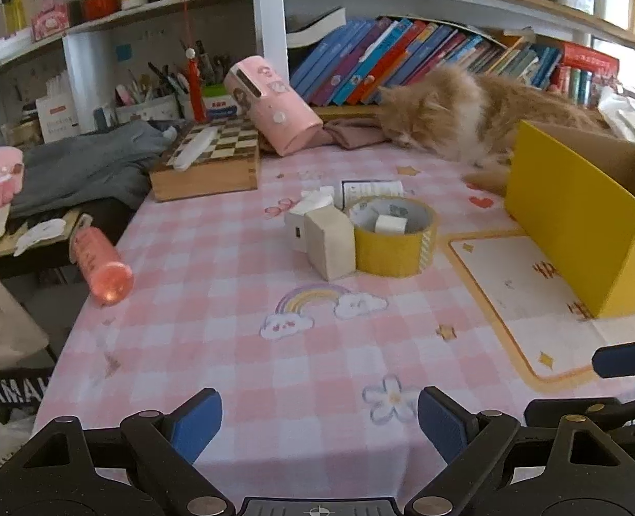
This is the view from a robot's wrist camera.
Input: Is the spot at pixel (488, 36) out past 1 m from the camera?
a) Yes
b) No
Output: b
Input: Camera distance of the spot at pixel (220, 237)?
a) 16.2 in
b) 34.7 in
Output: a
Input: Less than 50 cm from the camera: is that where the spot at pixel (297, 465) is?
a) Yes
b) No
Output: a
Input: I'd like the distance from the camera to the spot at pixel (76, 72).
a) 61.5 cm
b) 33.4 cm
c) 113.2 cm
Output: a
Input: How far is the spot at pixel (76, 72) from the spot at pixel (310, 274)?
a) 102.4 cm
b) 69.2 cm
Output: b
